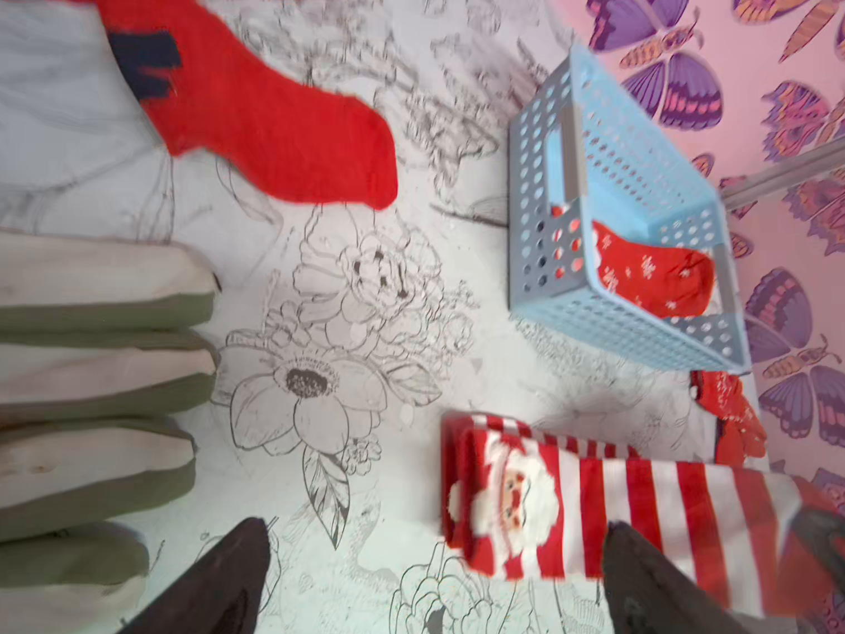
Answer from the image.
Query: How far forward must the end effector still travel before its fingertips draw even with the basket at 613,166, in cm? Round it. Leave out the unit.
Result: 38
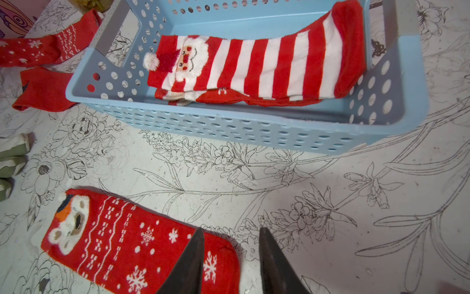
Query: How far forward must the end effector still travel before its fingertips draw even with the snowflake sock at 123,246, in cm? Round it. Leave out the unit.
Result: 5
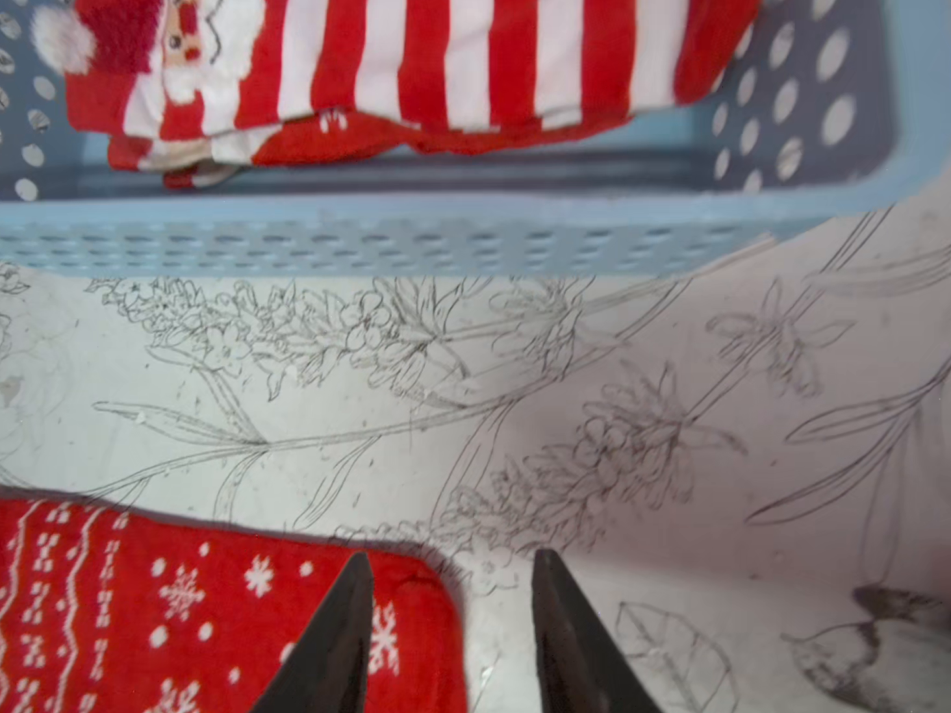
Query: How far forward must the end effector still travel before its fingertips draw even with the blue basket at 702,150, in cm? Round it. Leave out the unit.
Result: 11
